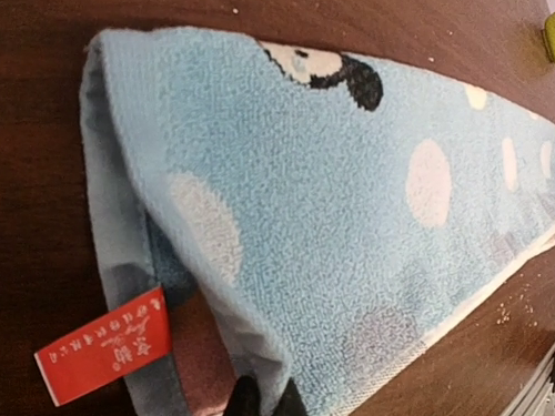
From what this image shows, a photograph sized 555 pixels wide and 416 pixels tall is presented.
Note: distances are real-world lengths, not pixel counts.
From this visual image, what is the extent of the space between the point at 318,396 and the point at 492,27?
0.341m

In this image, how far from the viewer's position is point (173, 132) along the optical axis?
0.100 meters

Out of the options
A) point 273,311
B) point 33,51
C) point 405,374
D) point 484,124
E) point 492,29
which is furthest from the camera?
point 492,29

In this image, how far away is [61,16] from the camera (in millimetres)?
84

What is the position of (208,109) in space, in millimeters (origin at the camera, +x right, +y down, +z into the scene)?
(-20, -29, 106)

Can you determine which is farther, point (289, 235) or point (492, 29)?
point (492, 29)

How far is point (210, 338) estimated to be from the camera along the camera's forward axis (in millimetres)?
101

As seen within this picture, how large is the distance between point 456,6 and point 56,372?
317 mm

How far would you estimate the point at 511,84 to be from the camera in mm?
295

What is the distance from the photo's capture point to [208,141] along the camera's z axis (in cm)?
10.7

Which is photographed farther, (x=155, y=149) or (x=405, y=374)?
(x=405, y=374)

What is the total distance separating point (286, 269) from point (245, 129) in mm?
47

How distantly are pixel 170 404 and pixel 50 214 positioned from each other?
2.48 inches

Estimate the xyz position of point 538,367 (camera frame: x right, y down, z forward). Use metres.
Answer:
(0.322, 0.196, 0.355)

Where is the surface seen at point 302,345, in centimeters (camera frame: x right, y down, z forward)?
(0.9, 4.6, 12.0)

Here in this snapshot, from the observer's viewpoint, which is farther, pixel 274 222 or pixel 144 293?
pixel 274 222

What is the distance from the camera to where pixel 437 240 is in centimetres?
17.4

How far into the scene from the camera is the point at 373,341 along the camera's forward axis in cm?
13.9

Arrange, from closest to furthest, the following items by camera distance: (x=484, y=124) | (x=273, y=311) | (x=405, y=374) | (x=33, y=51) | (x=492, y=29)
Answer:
(x=33, y=51) → (x=273, y=311) → (x=405, y=374) → (x=484, y=124) → (x=492, y=29)

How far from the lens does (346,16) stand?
154mm

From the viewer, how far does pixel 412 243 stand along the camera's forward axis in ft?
0.524

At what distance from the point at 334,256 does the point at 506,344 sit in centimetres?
24.6
